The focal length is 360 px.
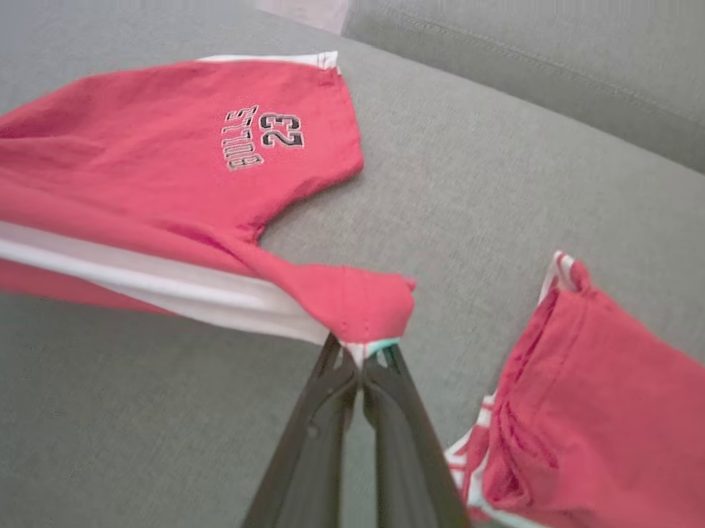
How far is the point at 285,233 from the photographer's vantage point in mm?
259

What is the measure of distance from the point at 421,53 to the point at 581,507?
49.4 cm

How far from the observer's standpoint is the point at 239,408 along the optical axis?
0.211 meters

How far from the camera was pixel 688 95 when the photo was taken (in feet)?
1.295

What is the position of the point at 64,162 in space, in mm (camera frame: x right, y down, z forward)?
(-210, -74, 267)

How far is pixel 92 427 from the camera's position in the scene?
0.697 feet

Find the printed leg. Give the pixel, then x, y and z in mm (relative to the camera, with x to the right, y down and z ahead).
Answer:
(178, 169), at (-129, -70, 274)

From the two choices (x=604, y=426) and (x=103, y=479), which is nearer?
(x=604, y=426)

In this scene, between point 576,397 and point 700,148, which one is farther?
point 700,148

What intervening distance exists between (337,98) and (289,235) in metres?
0.132

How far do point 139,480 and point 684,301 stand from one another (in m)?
0.374

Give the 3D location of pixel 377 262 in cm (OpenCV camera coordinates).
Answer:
(1.7, -0.1, 24.9)

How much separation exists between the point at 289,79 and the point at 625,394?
1.060 ft

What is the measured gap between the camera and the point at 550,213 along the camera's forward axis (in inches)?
10.79

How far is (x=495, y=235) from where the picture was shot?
261 millimetres

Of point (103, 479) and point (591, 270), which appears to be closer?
point (103, 479)

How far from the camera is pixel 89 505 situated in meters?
0.197

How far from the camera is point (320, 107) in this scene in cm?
30.6
